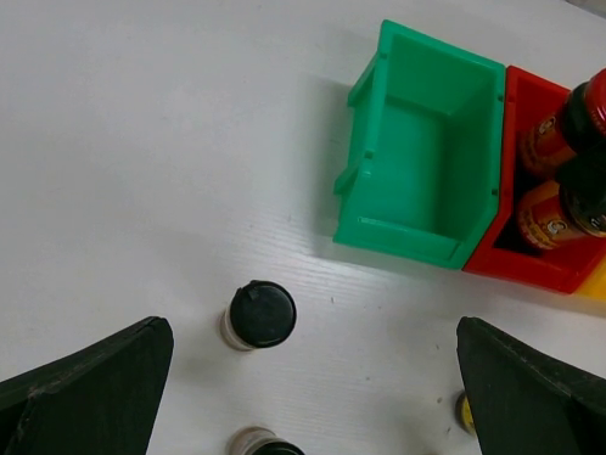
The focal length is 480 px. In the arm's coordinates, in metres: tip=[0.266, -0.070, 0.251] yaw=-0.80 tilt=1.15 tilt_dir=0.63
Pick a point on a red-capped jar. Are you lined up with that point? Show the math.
Red-capped jar: at (602, 102)
Going straight down, the gripper lands at: (235, 365)
Offset right in the image: about 0.253 m
Offset up in the image: about 0.190 m
Image right, in the arm's axes = (cos(yaw), sin(yaw)) = (cos(-0.80), sin(-0.80)) = (0.697, -0.717)
Image up, in the arm's axes = (-sin(yaw), cos(yaw)) = (0.717, 0.697)
Move = offset right * image right + offset up * image up = 0.253 * (0.697, -0.717) + 0.190 * (0.717, 0.697) = (0.313, -0.049) m
New position = tip + move = (0.266, -0.070) + (0.313, -0.049) = (0.579, -0.119) m
Distance to move = sqrt(0.313^2 + (-0.049)^2) = 0.317 m
Lined up (within 0.02 m)? 0.317 >= 0.02, so no
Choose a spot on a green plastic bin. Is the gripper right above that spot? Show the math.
Green plastic bin: at (416, 187)
Going straight down, the gripper lands at: (235, 365)
Offset right in the image: about 0.162 m
Offset up in the image: about 0.166 m
Image right, in the arm's axes = (cos(yaw), sin(yaw)) = (cos(-0.80), sin(-0.80)) = (0.697, -0.717)
Image up, in the arm's axes = (-sin(yaw), cos(yaw)) = (0.717, 0.697)
Move = offset right * image right + offset up * image up = 0.162 * (0.697, -0.717) + 0.166 * (0.717, 0.697) = (0.232, 0.000) m
New position = tip + move = (0.266, -0.070) + (0.232, 0.000) = (0.498, -0.070) m
Distance to move = sqrt(0.232^2 + 0.000^2) = 0.232 m
Lined up (within 0.02 m)? 0.232 >= 0.02, so no
